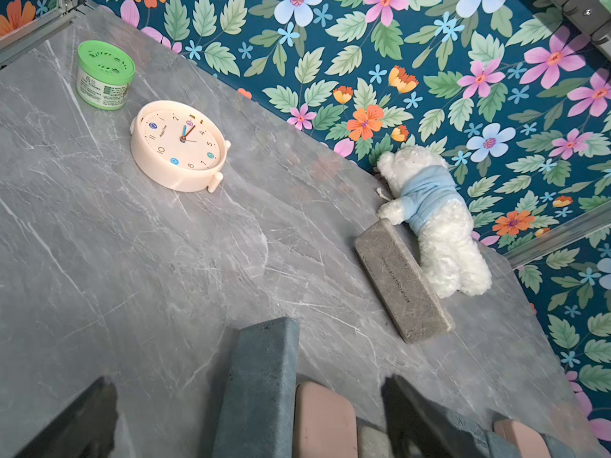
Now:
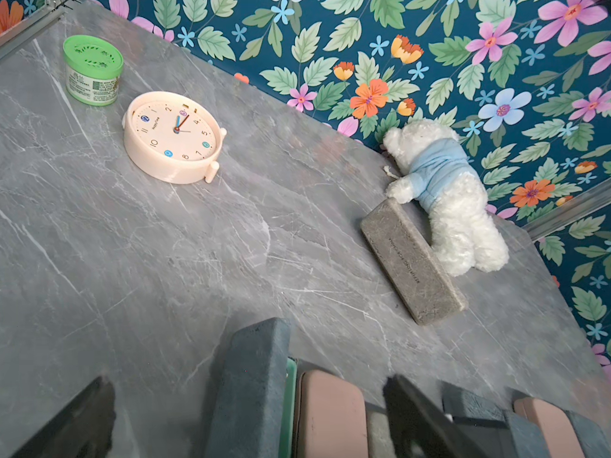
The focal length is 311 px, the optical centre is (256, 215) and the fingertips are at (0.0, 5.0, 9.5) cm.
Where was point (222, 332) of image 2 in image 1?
[220, 339]
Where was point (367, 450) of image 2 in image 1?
out of view
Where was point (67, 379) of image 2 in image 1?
[67, 379]
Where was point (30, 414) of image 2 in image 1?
[28, 413]
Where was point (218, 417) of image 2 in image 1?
[227, 413]
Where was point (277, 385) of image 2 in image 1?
[289, 382]
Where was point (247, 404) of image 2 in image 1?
[259, 400]
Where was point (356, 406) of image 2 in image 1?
[348, 419]
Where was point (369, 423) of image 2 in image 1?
[360, 436]
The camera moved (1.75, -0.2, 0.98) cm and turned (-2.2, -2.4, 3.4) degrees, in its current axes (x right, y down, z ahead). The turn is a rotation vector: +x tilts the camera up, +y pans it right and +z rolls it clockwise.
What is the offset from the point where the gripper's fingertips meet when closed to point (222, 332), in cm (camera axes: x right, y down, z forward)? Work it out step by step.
In image 1: (220, 339)
Lens distortion: small
Corrected for the turn = (220, 339) rotated by (2.2, 2.4, -3.4) degrees = (240, 326)
Disparity in x = 240 - 222 = 18 px
Pixels from centre = 240 - 256 = -16 px
Depth = (focal length · move right - pixels from centre · move ahead) / disparity = (311 · 1.75 - (-16) · 0.98) / 18 = (544.25 - (-15.68)) / 18 = 559.93 / 18 = 31.1 cm
Right of the camera ≈ -3.5 cm
Down from the camera ≈ 11.0 cm
From the fingertips = (right, down, depth) - fingertips = (-3.5, 11.0, 31.1) - (0.0, 5.0, 9.5) = (-3.5, 6.0, 21.6) cm
Would the fingertips close on that exact spot? no
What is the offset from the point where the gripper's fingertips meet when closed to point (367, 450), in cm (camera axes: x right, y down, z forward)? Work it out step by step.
In image 1: out of view, so can't triangulate
Depth by eye ≈ 28.2 cm
Right of the camera ≈ 10.1 cm
Down from the camera ≈ 20.1 cm
From the fingertips = (right, down, depth) - fingertips = (10.1, 20.1, 28.2) - (0.0, 5.0, 9.5) = (10.1, 15.1, 18.7) cm
Would the fingertips close on that exact spot? no
